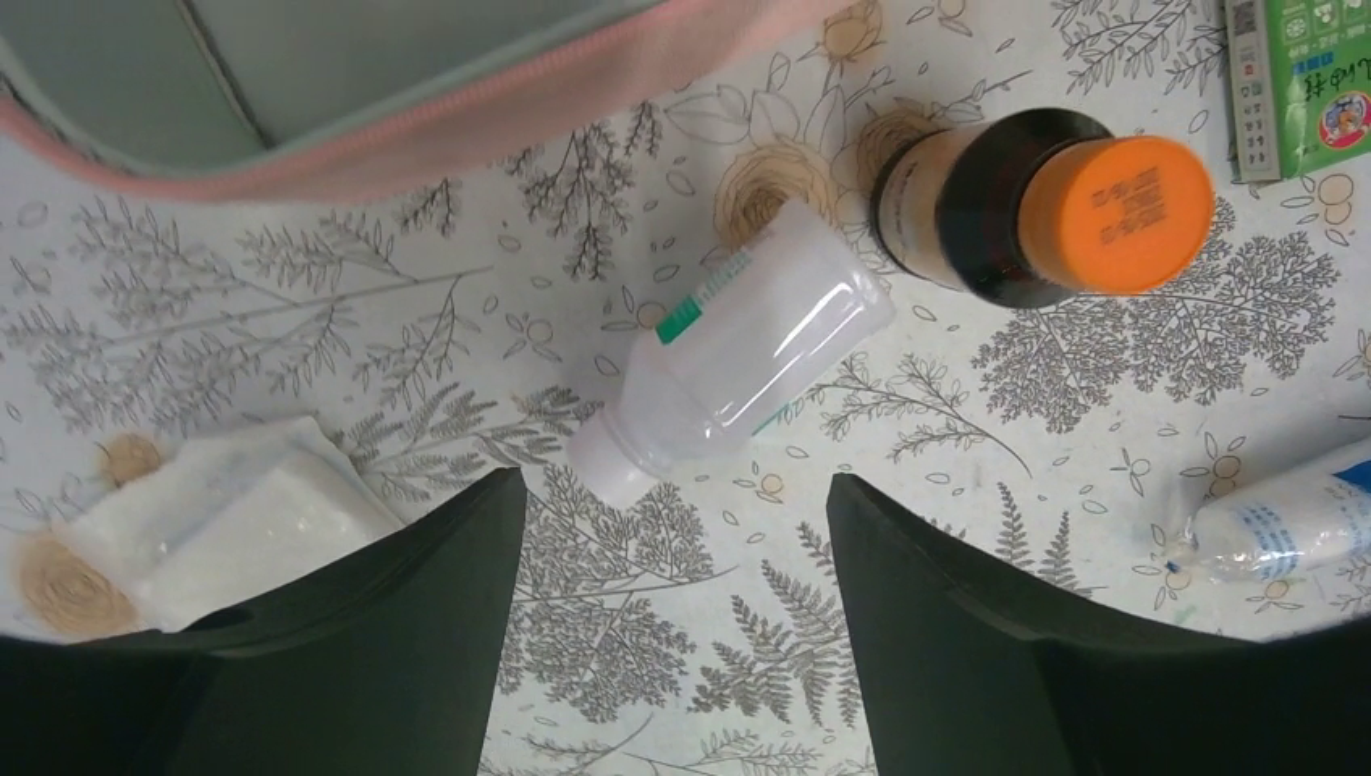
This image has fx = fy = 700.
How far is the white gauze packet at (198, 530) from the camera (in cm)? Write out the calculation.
True size ≈ 9.5 cm
Edge pixels: (105, 576), (348, 459)
Size in the image = √((348 - 105)² + (576 - 459)²) = 270 px
Depth = focal length · true size / size in the image = 700 · 9.5 / 270 = 24.6 cm
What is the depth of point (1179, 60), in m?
0.207
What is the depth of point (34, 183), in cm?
20.9
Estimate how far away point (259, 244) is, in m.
0.216
